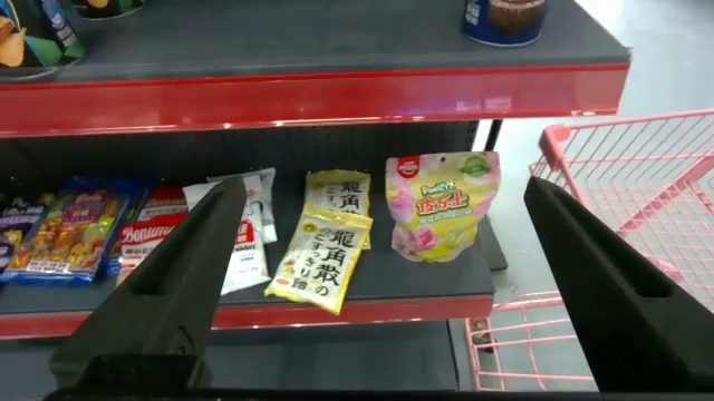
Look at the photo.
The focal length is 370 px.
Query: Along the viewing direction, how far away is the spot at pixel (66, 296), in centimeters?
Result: 60.4
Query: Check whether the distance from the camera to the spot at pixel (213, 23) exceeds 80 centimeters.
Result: No.
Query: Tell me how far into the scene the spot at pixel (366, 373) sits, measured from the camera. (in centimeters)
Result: 91.0
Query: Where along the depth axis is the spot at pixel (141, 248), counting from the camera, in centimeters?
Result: 62.4
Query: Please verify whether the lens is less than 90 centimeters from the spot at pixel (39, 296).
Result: Yes.
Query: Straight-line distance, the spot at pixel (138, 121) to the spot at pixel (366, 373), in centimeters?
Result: 82.2
